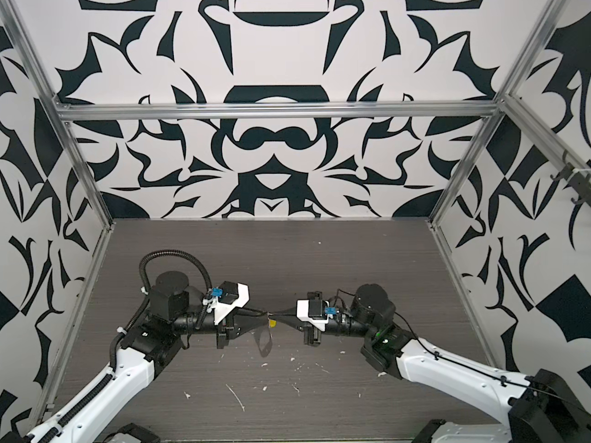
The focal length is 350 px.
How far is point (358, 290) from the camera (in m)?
0.61
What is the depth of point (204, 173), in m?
1.12
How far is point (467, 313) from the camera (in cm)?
102.0
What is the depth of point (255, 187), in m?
1.17
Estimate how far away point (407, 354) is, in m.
0.58
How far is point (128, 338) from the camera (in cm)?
57.3
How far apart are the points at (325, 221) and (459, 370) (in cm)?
80.3
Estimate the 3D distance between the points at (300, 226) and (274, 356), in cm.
49.6
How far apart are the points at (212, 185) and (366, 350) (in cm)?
74.8
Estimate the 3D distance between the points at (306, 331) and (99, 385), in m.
0.38
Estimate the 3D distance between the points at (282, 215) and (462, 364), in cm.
83.5
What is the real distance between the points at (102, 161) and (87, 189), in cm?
11.3
